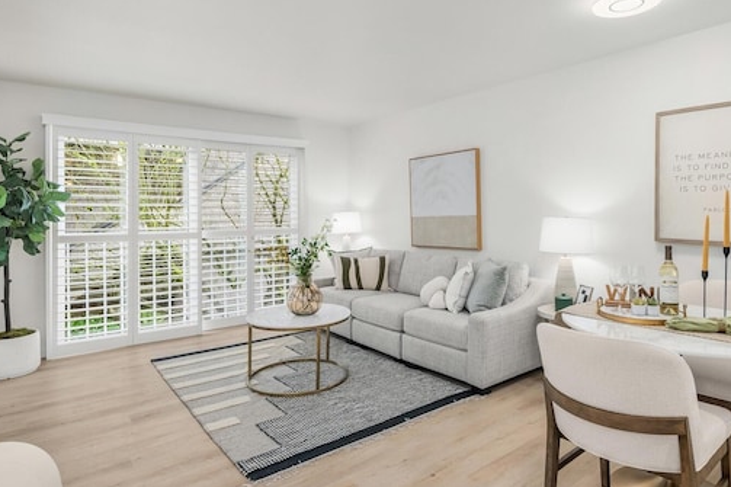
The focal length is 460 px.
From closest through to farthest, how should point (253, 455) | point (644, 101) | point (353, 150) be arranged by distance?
point (253, 455) → point (644, 101) → point (353, 150)

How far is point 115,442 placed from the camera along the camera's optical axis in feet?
8.78

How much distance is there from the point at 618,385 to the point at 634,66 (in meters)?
2.78

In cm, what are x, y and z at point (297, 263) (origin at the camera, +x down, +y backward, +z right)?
(16, -354, -51)

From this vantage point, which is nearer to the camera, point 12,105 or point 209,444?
point 209,444

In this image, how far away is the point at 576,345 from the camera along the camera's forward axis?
1484 millimetres

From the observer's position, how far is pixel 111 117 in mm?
4722

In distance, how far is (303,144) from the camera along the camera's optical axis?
228 inches

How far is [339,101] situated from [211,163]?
5.17 feet

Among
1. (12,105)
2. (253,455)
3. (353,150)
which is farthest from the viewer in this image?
(353,150)

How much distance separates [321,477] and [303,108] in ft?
13.4

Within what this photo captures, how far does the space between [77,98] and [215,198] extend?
1503 millimetres

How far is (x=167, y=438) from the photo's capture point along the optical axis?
8.88 ft

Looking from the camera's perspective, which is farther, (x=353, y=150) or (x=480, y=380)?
(x=353, y=150)

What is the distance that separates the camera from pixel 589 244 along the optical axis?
10.9 feet

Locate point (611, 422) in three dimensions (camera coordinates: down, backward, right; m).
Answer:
(0.60, -1.44, 0.82)

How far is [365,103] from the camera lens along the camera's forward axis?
5046 mm

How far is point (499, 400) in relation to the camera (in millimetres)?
3100

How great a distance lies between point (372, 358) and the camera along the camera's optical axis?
13.3 ft

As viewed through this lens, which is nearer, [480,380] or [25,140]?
[480,380]

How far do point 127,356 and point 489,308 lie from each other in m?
3.32

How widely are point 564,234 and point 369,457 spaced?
2141 mm

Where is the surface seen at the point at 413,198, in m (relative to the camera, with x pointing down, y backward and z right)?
(-0.50, -5.21, 0.56)
